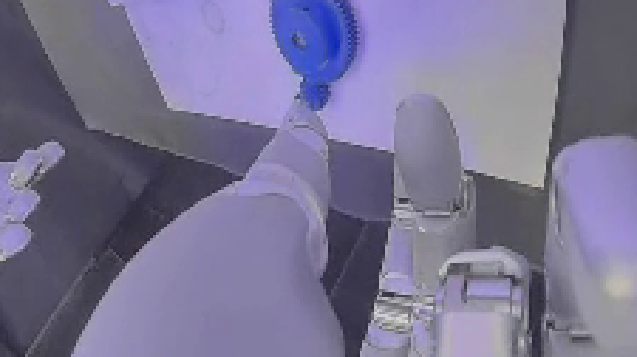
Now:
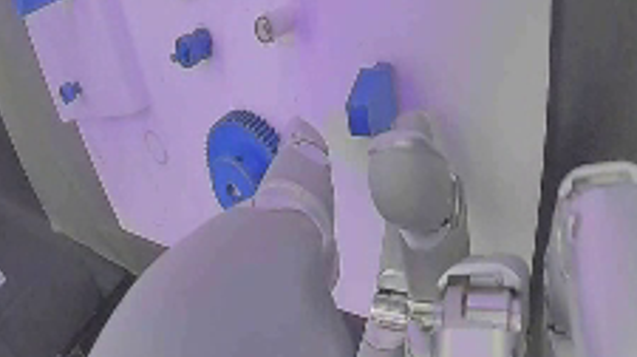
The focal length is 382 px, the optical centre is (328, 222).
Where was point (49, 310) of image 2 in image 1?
[80, 216]
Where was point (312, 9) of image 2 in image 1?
out of view
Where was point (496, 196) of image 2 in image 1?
[530, 32]
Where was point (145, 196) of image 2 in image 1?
[197, 67]
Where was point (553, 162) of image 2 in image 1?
[576, 6]
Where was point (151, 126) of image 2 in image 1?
out of view
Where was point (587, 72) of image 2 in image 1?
out of view
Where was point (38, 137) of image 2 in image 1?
[76, 34]
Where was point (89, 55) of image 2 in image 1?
out of view
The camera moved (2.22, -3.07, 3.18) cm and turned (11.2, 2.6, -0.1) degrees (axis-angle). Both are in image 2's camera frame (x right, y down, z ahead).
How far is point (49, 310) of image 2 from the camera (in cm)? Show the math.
Match in image 1: (80, 216)
Lens distortion: too large to triangulate
Depth ≈ 103.6 cm
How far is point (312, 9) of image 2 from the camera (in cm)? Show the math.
Match in image 1: out of view, so can't triangulate
Depth ≈ 14.2 cm
